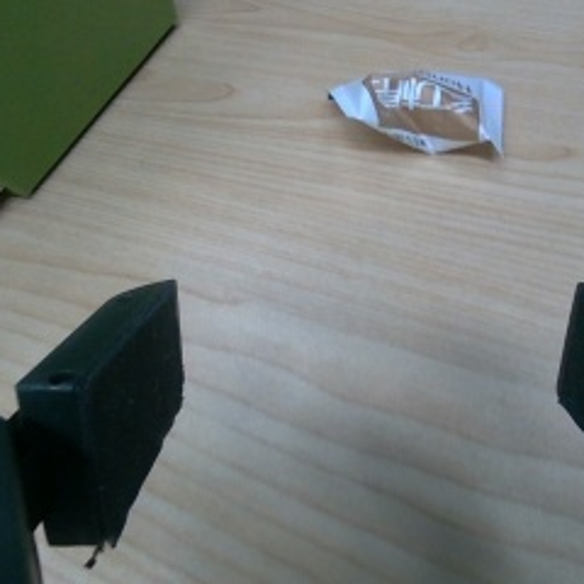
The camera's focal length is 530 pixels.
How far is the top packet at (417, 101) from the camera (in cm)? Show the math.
Real size ≈ 2.5 cm
Opposite edges: (417, 71), (417, 147)
Size in the image = 147 − 71 = 76 px
Distance from the camera = focal length × real size / size in the image = 530 × 2.5 / 76 = 17.4 cm
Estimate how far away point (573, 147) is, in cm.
18.6
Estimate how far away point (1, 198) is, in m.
0.193
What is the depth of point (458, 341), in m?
0.148
